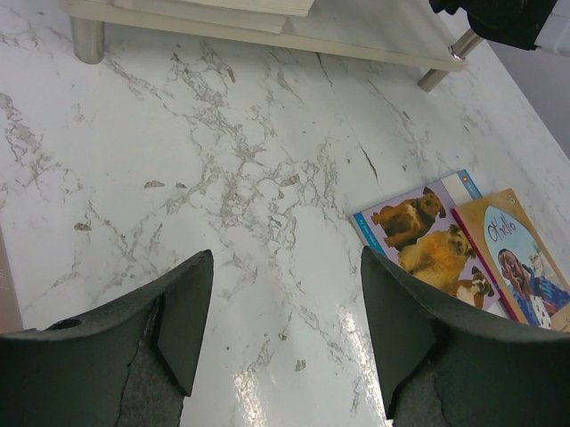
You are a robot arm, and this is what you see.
Q1. The spot at pixel <256, 347> is how far from the camera, in centimeters? Number only.
A1. 26.1

Q2. The spot at pixel <203, 370> and the spot at pixel <551, 100>: which is further from the camera?
A2. spot at pixel <551, 100>

Q3. Out of the spot at pixel <499, 124> and the spot at pixel <136, 107>, which is closer in?
A3. spot at pixel <136, 107>

Q4. depth of the spot at pixel <225, 263>
Give it in centimeters. Number only.
A4. 27.9

